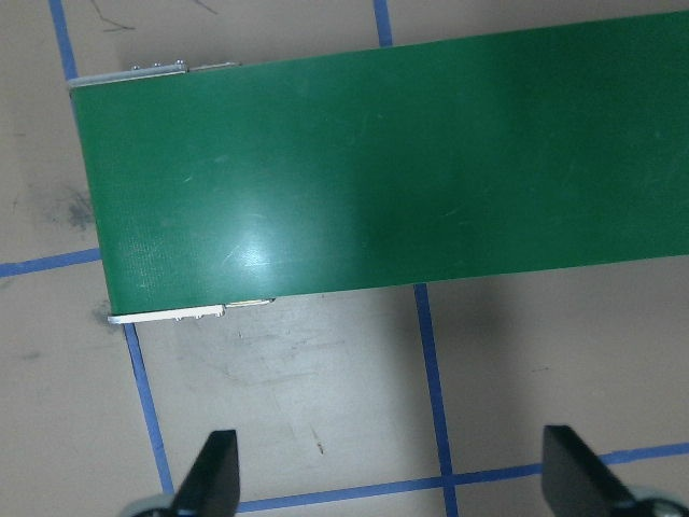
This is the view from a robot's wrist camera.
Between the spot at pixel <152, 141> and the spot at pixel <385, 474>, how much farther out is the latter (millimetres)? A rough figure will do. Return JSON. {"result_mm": 103}
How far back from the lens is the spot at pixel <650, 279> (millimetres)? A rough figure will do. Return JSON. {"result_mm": 395}
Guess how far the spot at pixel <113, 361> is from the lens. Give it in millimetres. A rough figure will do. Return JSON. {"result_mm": 422}
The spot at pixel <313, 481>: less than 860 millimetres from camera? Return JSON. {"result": true}
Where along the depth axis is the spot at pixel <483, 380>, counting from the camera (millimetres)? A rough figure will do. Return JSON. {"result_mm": 413}
